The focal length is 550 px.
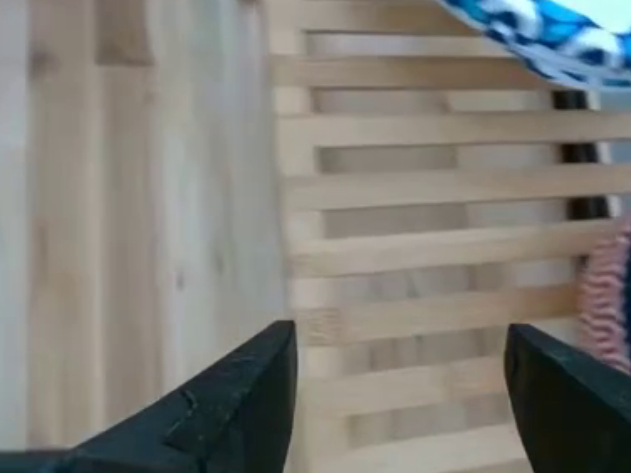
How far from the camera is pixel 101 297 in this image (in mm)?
369

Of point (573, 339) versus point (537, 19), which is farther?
point (573, 339)

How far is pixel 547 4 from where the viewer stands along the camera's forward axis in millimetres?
191

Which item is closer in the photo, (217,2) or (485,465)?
(485,465)

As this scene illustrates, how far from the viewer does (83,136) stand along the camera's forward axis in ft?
1.29

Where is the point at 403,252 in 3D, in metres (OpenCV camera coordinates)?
(0.037, 0.007, 0.225)

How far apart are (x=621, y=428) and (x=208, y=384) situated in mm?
55

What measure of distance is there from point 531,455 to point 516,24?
15.8 cm

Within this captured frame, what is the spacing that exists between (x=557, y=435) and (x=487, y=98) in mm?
196

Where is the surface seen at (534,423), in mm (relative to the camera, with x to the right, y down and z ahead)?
(38, 32, 90)

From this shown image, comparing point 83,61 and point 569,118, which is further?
point 83,61

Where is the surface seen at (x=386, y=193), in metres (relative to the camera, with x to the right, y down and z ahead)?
(0.030, -0.018, 0.230)

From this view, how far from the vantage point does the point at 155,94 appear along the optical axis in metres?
0.41

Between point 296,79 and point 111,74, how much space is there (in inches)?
8.85

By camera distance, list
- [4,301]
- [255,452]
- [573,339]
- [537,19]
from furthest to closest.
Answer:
[4,301]
[573,339]
[537,19]
[255,452]

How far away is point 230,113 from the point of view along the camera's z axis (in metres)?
0.41

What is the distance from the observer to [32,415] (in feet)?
1.14

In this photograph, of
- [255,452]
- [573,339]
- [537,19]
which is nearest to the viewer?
[255,452]

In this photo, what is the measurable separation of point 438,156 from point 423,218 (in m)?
0.03

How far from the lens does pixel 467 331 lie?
22.1cm

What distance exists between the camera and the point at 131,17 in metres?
0.42

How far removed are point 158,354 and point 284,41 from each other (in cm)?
22.4

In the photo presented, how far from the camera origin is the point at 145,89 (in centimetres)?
40.7
